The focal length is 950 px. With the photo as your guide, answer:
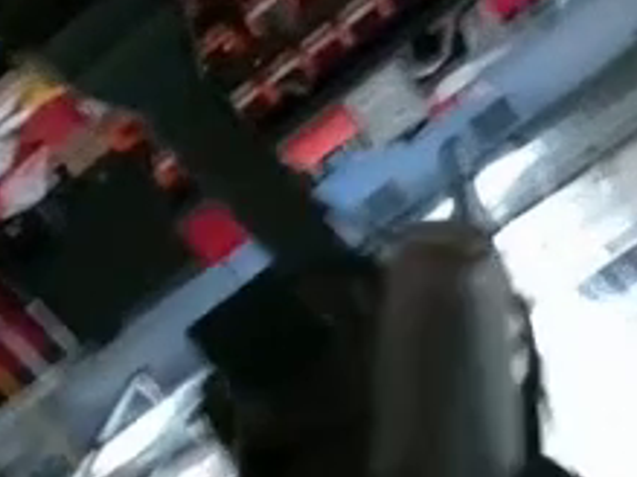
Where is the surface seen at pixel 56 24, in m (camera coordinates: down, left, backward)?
(-0.093, 0.114, -0.427)

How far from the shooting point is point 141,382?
5.39 meters

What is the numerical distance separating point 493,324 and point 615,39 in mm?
4513

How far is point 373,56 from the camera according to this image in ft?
6.88

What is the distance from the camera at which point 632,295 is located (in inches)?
148.86

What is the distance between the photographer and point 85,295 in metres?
4.95

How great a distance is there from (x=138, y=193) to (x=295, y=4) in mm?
2968

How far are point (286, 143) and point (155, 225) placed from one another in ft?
9.71

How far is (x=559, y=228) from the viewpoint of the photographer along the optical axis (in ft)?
13.39

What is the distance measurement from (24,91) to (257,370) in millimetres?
1995

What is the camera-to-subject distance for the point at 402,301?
89 millimetres

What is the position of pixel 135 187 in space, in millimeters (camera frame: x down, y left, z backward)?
(-250, 931, -4889)

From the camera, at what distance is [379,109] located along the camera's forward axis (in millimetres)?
2145

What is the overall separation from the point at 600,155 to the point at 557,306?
0.74 m

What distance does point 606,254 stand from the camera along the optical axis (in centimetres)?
389.6

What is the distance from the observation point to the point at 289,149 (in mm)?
2111

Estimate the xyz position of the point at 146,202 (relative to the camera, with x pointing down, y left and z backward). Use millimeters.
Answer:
(-177, 877, -4911)
